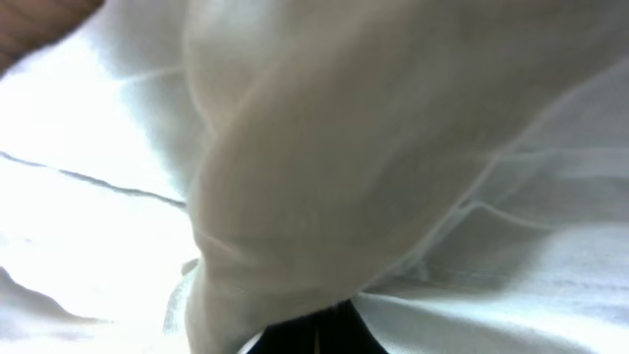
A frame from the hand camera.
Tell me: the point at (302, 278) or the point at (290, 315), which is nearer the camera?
The point at (290, 315).
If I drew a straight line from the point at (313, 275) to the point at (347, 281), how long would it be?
0.4 in.
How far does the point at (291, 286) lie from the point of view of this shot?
3.5 in.
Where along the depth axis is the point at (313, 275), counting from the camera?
3.5 in.
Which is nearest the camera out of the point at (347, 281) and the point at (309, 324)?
The point at (309, 324).
